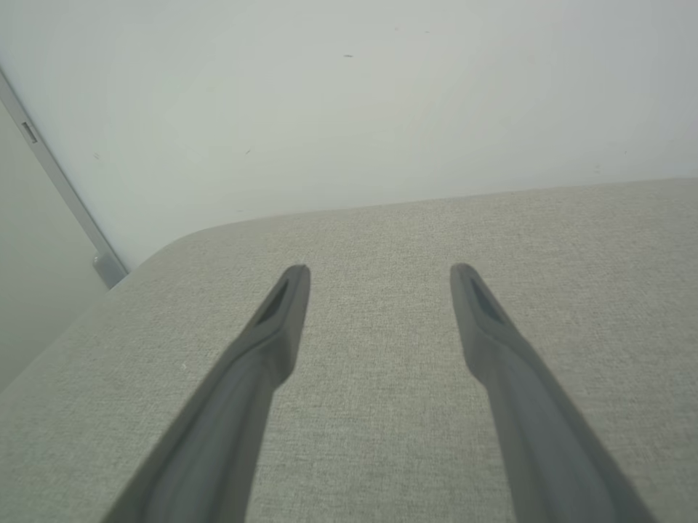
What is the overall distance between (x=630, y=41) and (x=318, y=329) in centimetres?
56.4

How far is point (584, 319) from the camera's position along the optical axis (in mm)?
210

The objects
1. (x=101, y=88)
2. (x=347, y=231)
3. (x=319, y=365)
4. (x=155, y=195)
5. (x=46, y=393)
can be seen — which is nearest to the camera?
(x=319, y=365)

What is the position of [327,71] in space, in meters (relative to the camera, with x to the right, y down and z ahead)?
(-0.034, -0.291, 0.539)

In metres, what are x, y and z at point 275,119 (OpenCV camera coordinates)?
(-0.122, -0.237, 0.600)

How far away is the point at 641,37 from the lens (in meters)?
0.420

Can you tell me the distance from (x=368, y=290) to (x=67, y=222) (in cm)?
75.0

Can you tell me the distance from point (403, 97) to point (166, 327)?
17.58 inches

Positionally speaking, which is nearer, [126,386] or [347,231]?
[126,386]

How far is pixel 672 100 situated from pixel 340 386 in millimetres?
622

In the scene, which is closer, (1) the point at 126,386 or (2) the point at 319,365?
(2) the point at 319,365

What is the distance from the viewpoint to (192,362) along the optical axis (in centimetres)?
27.4

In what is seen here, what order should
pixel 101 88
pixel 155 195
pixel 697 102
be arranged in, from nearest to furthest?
pixel 697 102, pixel 101 88, pixel 155 195

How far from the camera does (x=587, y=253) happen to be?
0.861 ft

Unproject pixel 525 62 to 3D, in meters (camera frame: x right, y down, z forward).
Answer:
(0.251, -0.287, 0.471)

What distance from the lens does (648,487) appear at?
0.136 m

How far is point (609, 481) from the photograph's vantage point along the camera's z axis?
46 millimetres

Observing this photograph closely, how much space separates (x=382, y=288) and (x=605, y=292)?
0.531ft

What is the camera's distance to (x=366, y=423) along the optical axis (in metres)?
0.196

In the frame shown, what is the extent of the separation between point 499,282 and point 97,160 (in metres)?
0.781

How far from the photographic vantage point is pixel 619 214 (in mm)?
301

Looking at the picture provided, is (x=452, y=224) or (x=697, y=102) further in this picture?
(x=697, y=102)

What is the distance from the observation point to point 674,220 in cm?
27.2
